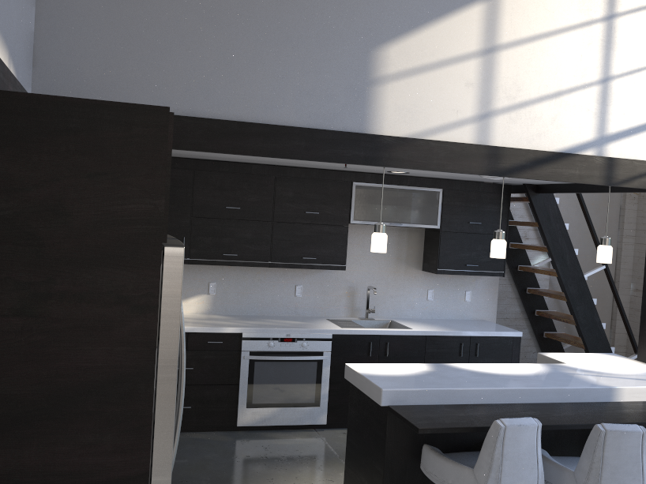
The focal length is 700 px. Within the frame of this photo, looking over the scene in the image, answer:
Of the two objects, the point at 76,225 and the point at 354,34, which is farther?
the point at 354,34

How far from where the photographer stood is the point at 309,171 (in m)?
6.28

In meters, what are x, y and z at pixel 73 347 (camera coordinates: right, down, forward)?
(-0.74, 0.31, 2.05)

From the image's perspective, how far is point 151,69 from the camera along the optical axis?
3912mm

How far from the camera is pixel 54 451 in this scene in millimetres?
2053

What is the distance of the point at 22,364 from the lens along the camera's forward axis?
2013 millimetres

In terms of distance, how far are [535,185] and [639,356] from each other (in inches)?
82.0

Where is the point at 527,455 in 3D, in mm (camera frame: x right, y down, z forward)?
(1002, 1050, 3471)

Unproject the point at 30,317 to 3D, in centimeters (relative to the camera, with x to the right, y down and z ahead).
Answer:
(-85, 22, 201)

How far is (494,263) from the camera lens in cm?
688

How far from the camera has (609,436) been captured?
136 inches

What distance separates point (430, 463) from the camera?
3699 millimetres

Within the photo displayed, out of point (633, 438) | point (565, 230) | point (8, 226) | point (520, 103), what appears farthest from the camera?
point (565, 230)

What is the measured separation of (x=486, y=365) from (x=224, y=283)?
272 centimetres

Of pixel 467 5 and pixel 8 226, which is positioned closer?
pixel 8 226

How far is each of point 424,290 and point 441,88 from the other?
3.01 metres

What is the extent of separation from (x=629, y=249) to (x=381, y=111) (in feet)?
16.8

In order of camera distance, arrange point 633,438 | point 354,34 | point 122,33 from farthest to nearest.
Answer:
point 354,34 > point 122,33 > point 633,438

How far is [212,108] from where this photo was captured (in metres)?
4.02

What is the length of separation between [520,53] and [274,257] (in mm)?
2745

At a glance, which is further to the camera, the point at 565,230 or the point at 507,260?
the point at 507,260

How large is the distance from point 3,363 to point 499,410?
8.98ft

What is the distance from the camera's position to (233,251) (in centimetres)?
613
